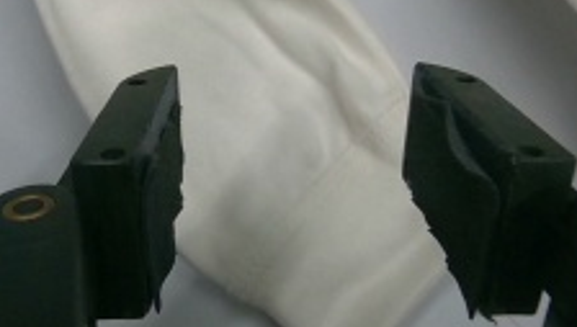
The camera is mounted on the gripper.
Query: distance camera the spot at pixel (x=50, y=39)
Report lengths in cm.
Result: 14.2 cm
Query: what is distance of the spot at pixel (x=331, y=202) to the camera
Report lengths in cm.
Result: 14.7 cm
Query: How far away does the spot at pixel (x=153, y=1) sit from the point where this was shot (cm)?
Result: 15.3 cm
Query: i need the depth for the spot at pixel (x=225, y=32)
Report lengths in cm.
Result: 15.5 cm
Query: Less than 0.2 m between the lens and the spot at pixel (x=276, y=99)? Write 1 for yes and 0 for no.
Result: 1
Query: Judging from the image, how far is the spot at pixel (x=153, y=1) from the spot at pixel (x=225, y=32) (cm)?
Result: 2.2 cm
